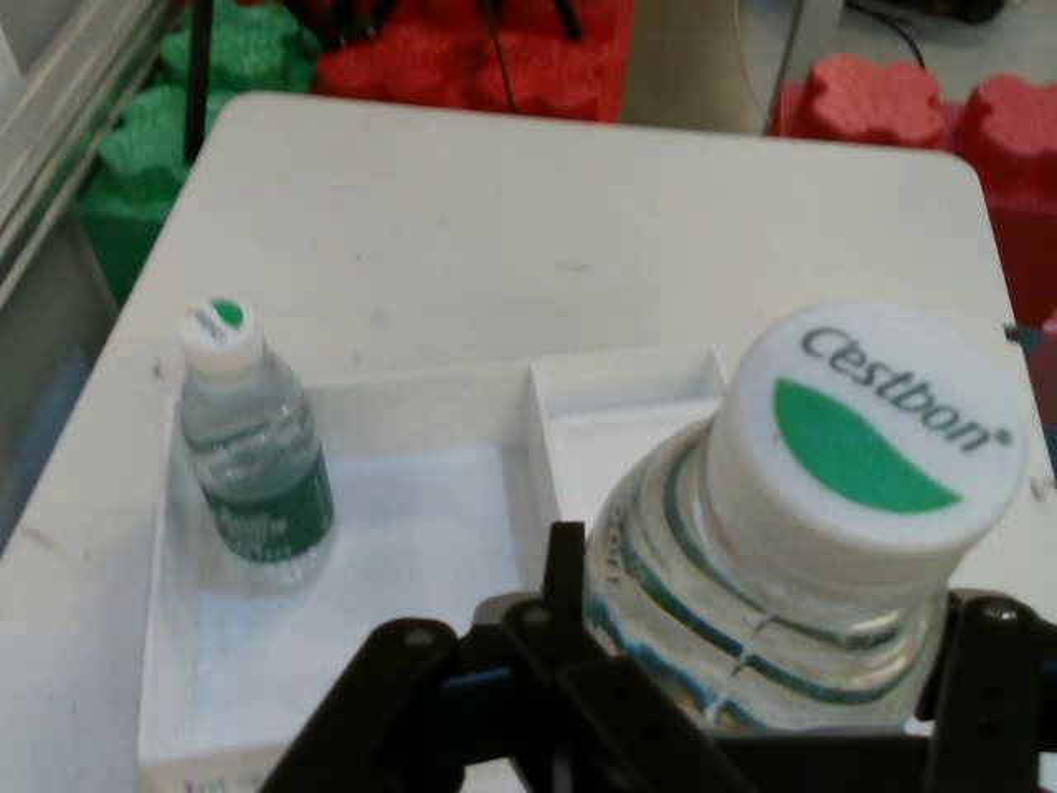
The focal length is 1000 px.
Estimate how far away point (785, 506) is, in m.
0.113
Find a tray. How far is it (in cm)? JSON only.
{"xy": [456, 463], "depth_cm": 59.7}
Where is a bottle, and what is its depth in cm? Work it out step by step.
Pixel: (248, 425)
Opposite edges: (192, 460), (313, 425)
Apparent size = sqrt((313 - 192)^2 + (460 - 425)^2) = 126 px
True size ≈ 5.5 cm
Distance = focal length * true size / apparent size = 1000 * 5.5 / 126 = 43.7 cm
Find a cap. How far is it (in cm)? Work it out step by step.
Pixel: (222, 342)
Opposite edges: (184, 351), (254, 323)
Apparent size = sqrt((254 - 184)^2 + (351 - 323)^2) = 75 px
True size ≈ 3.0 cm
Distance = focal length * true size / apparent size = 1000 * 3.0 / 75 = 40.0 cm
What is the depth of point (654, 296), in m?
0.690
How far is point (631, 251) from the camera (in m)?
0.718
